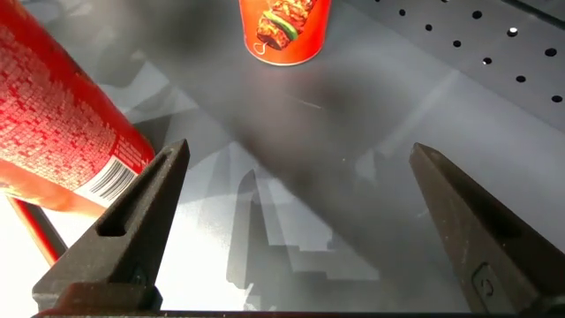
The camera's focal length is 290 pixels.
**Question:** What's farther from the viewpoint: pixel (x=290, y=222) or pixel (x=141, y=49)?
**Answer:** Pixel (x=141, y=49)

**Question:** distance camera pixel (x=108, y=105)
No need to be exact.
**Answer:** ~152 millimeters

**Question:** how far away is pixel (x=290, y=222) from pixel (x=108, y=105)
No need to be exact.
**Answer:** ~126 millimeters

**Question:** How much distance separates the camera from pixel (x=51, y=100)? No need to be exact.
**Answer:** ~115 millimeters

